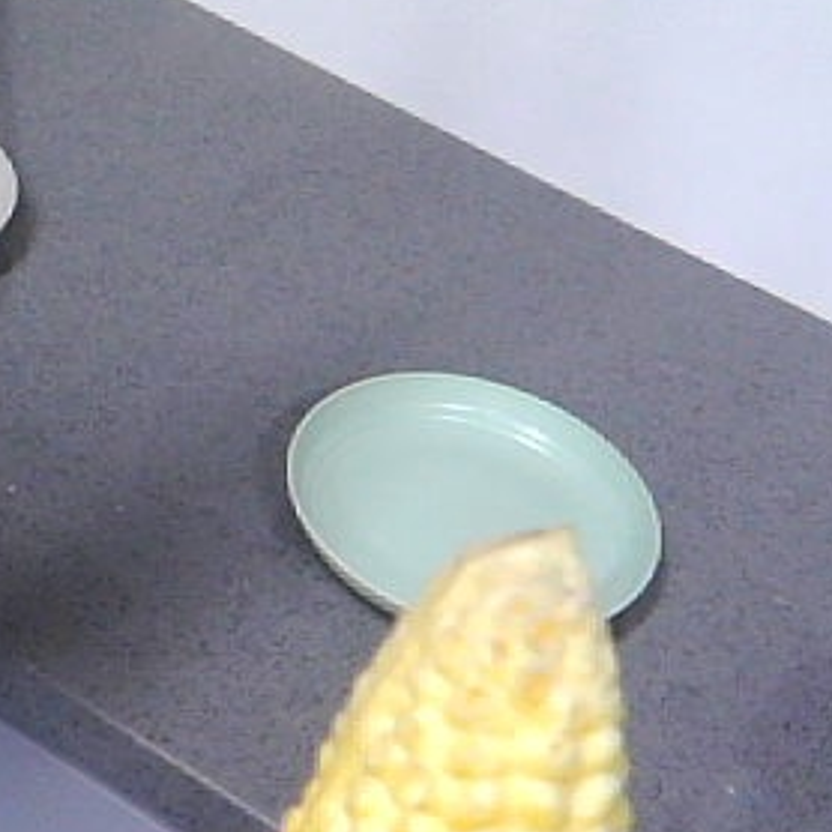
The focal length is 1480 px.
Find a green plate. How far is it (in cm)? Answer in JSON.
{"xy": [408, 465], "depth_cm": 78.9}
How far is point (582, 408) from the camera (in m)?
0.875
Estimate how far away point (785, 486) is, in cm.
86.8
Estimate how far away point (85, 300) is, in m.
0.835
